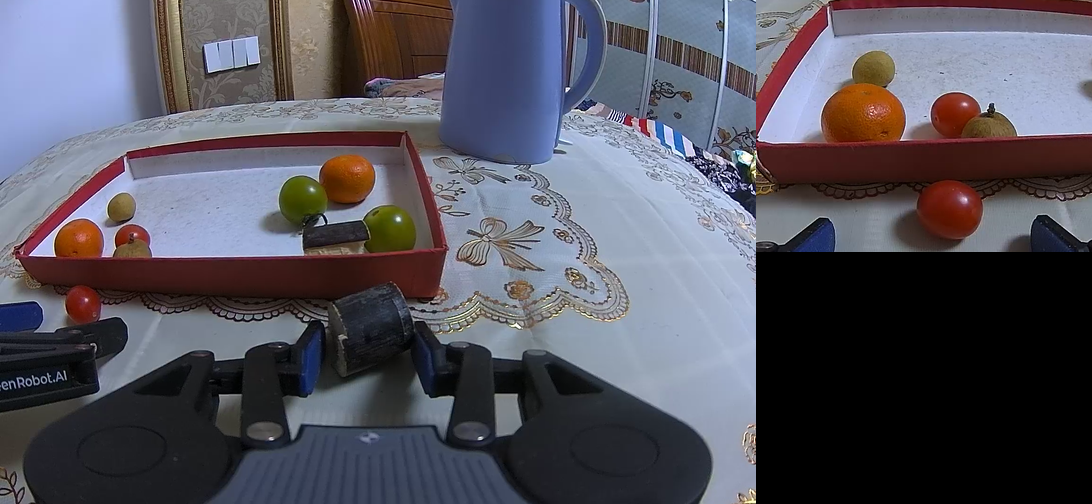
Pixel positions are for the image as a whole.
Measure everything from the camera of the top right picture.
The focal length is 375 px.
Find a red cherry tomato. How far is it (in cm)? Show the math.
Location: (950, 208)
Opposite edges: (916, 203), (982, 217)
Size in the image = √((982 − 916)² + (217 − 203)²) = 67 px
True size ≈ 2.8 cm
Depth = focal length × true size ÷ size in the image = 375 × 2.8 ÷ 67 = 15.7 cm
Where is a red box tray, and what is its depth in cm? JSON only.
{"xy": [987, 155], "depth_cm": 16.9}
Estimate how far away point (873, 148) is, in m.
0.162
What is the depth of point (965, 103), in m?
0.201
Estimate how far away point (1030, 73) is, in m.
0.271
